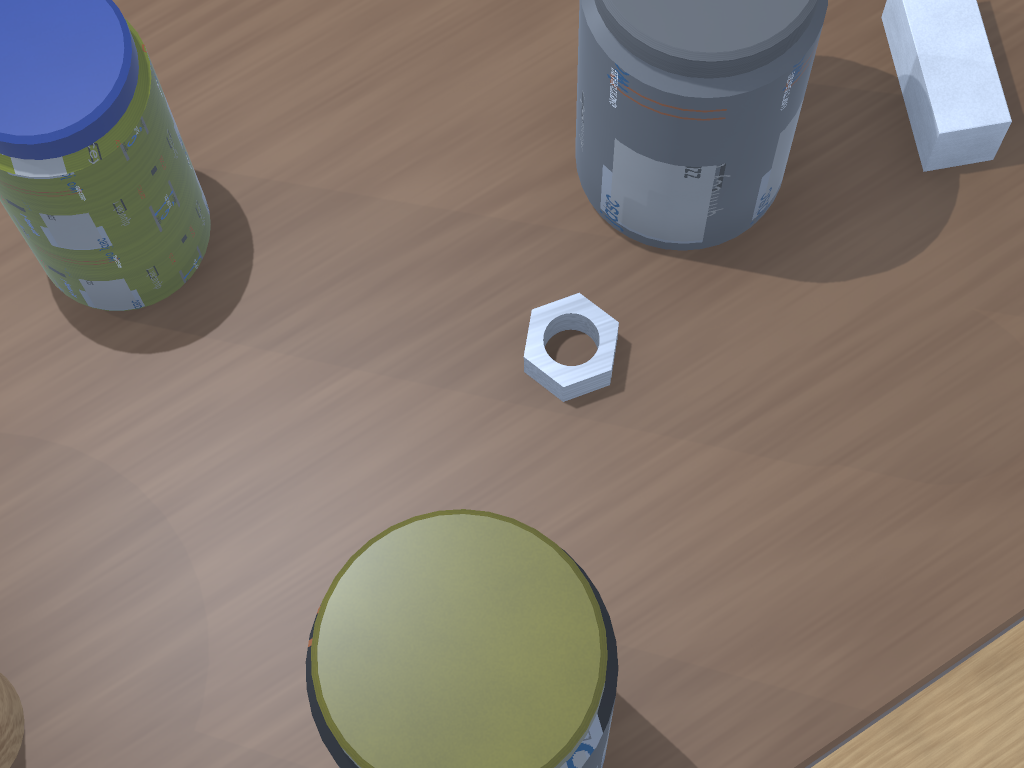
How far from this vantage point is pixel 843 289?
737 millimetres

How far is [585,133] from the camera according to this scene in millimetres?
701

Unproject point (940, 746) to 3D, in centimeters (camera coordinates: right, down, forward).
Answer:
(29.8, 25.2, 137.3)

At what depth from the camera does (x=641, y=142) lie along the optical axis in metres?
0.662

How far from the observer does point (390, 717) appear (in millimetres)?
537

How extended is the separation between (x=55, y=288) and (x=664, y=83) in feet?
0.848

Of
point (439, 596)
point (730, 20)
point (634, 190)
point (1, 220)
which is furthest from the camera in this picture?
point (1, 220)

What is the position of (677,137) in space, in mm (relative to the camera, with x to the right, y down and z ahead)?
(54, -81, 649)

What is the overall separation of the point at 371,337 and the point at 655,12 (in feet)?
0.611

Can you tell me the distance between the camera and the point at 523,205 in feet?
2.464

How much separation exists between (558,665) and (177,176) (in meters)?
0.242

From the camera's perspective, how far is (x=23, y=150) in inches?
24.05

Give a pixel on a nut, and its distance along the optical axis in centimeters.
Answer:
(570,319), 72.4 centimeters

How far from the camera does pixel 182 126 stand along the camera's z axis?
2.508 feet

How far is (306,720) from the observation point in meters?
0.688

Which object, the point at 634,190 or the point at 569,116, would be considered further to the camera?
the point at 569,116

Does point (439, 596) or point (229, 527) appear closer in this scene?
point (439, 596)

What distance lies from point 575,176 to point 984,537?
0.668 feet
